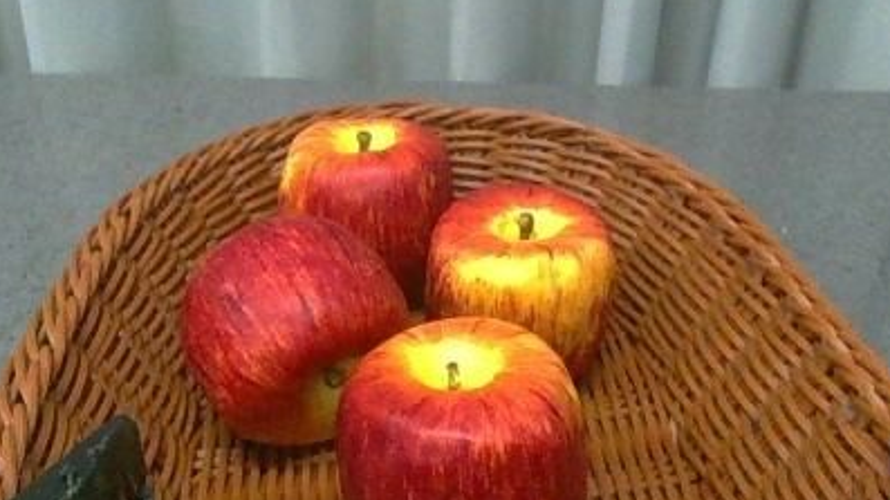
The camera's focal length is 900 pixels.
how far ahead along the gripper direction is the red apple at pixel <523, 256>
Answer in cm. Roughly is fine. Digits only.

17

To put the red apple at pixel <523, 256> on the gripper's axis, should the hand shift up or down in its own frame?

down

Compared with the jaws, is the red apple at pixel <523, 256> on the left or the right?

right

